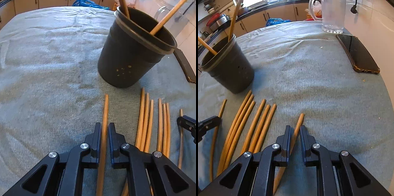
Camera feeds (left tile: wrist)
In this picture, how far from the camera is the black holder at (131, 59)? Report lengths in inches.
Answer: 4.1in.
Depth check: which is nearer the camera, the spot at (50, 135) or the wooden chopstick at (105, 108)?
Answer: The spot at (50, 135).
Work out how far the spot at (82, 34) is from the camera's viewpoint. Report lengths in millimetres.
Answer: 197mm.
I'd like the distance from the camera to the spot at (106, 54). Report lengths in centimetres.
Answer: 12.6cm.
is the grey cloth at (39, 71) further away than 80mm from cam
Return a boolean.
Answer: True
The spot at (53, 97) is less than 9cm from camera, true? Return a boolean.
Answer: False
